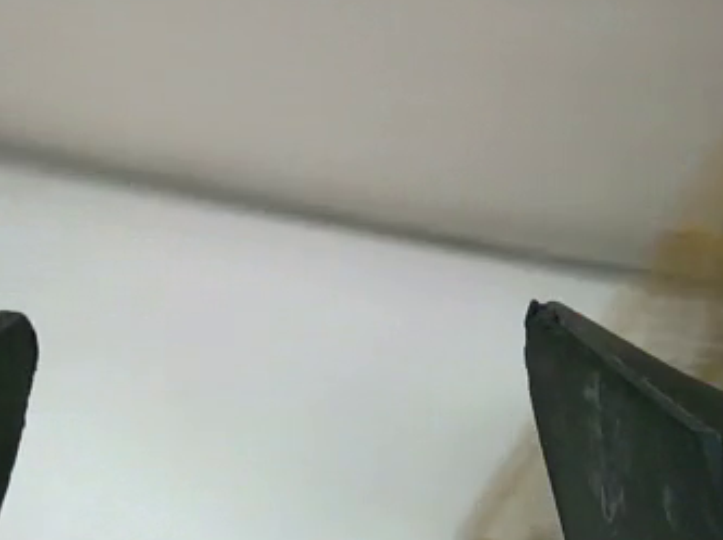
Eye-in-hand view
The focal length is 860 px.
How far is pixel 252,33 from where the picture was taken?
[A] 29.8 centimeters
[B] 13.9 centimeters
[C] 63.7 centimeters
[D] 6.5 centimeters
C
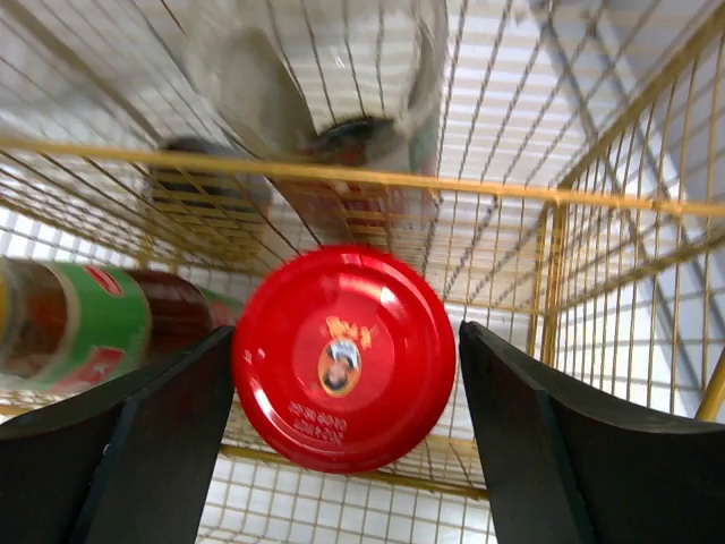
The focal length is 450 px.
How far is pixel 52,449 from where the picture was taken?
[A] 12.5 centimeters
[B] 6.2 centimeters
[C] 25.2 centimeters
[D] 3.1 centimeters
B
